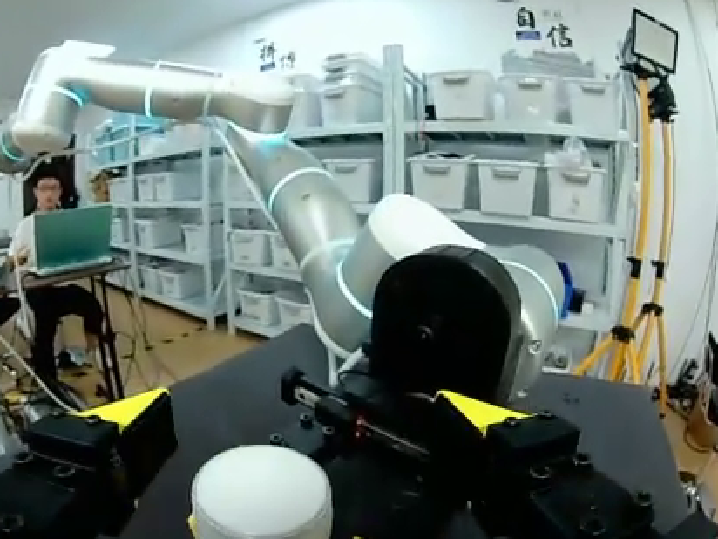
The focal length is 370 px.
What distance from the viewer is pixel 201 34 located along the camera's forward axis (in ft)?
9.053

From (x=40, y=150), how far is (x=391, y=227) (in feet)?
1.968

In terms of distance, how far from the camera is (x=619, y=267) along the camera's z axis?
5.032 ft

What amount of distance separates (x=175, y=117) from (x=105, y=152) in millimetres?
3504

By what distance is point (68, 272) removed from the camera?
1076 millimetres

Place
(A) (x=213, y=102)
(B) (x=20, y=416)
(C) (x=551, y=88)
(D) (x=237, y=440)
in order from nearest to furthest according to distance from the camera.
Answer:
(D) (x=237, y=440) < (A) (x=213, y=102) < (B) (x=20, y=416) < (C) (x=551, y=88)

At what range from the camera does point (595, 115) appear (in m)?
1.276

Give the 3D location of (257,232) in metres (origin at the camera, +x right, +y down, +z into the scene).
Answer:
(-0.606, -0.221, 2.128)

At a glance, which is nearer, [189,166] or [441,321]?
[441,321]

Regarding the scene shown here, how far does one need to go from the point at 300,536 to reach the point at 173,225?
3184 mm

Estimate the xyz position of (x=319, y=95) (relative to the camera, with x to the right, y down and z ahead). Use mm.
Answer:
(-195, -975, 1884)

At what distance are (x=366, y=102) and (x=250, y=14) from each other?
173.4 centimetres

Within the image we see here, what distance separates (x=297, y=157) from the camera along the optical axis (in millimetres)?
503

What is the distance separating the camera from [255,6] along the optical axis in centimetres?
235.1

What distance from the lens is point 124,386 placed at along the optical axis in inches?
61.69

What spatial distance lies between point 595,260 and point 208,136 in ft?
8.370

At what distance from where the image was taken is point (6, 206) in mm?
2723

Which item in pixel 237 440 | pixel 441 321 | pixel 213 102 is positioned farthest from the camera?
pixel 213 102

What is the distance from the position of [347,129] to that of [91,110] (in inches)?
147.39

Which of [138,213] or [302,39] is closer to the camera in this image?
[302,39]

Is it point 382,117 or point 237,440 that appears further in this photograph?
point 382,117

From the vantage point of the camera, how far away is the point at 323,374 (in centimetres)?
54.4

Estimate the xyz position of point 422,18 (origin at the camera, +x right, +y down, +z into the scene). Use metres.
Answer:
(0.468, -1.599, 1.943)
